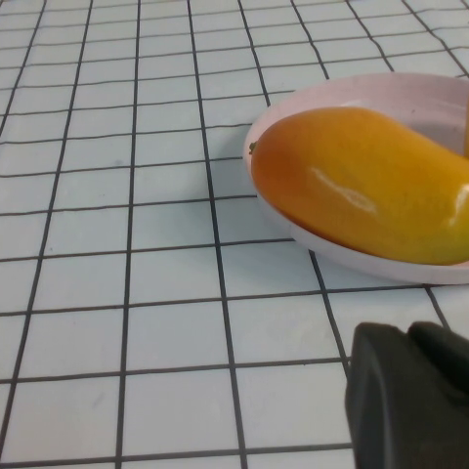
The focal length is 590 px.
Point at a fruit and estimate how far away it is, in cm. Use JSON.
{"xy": [349, 173], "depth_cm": 27.4}
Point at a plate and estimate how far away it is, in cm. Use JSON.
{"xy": [427, 103], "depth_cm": 37.7}
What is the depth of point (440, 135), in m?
0.362
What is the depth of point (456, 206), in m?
0.256
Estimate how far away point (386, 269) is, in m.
0.271
